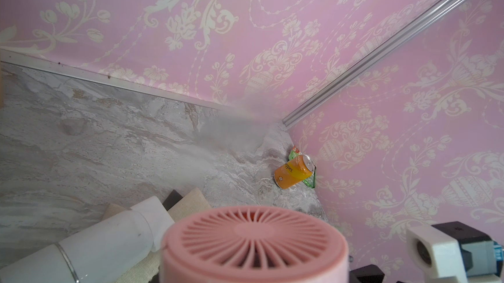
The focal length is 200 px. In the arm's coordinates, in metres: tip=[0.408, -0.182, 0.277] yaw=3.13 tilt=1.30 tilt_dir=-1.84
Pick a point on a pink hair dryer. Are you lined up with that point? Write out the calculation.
Pink hair dryer: at (267, 248)
Spot straight below the gripper: (253, 262)
Offset right in the image ≈ -0.017 m (as if seen from straight overhead; perspective puts the point's pixel right of the landing spot)
Offset up in the image ≈ -0.003 m
Image right, in the arm's axes = (cos(yaw), sin(yaw)) = (cos(3.13), sin(3.13)) = (-1.000, 0.012)
Image up, in the arm's axes = (-sin(yaw), cos(yaw)) = (-0.012, -1.000)
Move = offset right · image right + offset up · image up = -0.017 · (-1.000, 0.012) + (-0.003) · (-0.012, -1.000) = (0.017, 0.003) m
Target = tip + move = (0.408, -0.182) + (0.017, 0.003) = (0.425, -0.179) m
Distance to move = √(0.017² + 0.003²) = 0.017 m
Lined up (within 0.02 m)? 0.017 < 0.02, so yes
